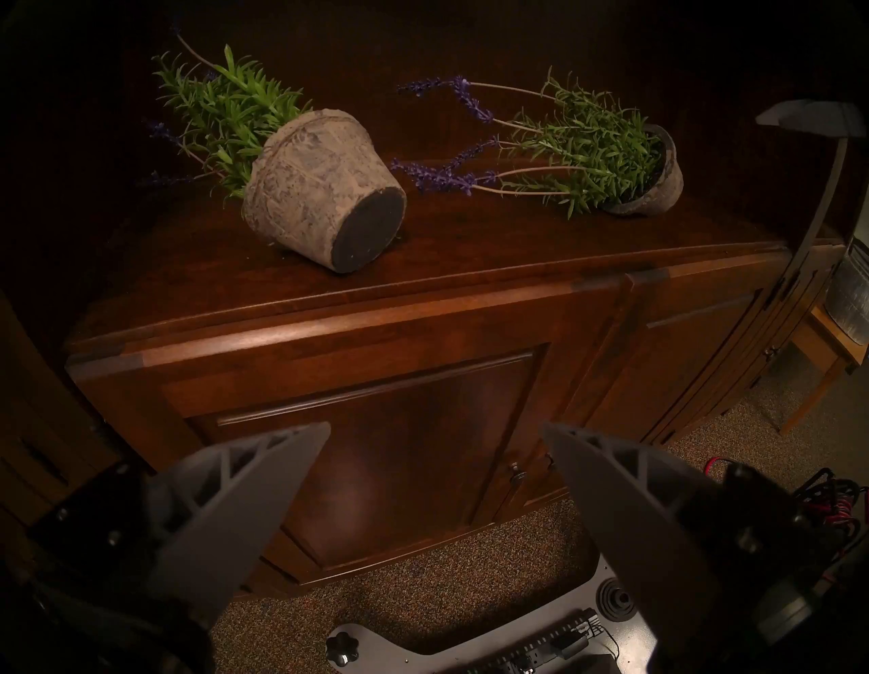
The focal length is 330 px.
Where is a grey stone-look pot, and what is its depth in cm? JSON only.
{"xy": [321, 195], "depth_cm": 16.9}
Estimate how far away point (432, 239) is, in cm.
26.5
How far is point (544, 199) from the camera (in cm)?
34.3
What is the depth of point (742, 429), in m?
1.034
